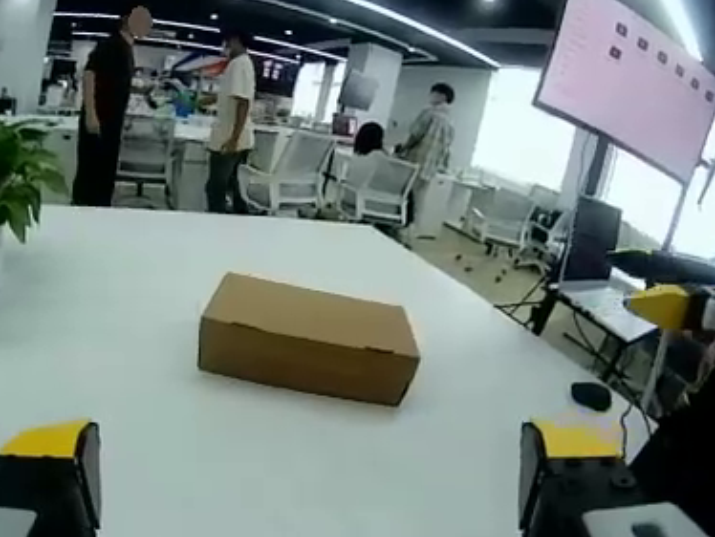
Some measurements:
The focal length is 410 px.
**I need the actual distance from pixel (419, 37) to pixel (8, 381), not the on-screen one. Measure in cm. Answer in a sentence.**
The actual distance between pixel (419, 37) and pixel (8, 381) is close to 654 cm.

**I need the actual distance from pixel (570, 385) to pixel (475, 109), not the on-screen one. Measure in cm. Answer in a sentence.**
The actual distance between pixel (570, 385) and pixel (475, 109) is close to 574 cm.

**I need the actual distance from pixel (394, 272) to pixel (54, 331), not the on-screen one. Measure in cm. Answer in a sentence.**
The actual distance between pixel (394, 272) and pixel (54, 331) is close to 83 cm.

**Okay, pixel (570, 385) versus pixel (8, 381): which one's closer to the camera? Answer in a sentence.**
In the comparison between pixel (570, 385) and pixel (8, 381), the closer to the camera is pixel (8, 381).

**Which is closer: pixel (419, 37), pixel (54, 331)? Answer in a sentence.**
Between pixel (419, 37) and pixel (54, 331), the lens is nearest to pixel (54, 331).

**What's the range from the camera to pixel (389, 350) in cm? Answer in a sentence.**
Pixel (389, 350) appears at a camera distance of 53 cm.

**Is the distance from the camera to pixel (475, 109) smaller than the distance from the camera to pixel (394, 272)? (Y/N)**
N

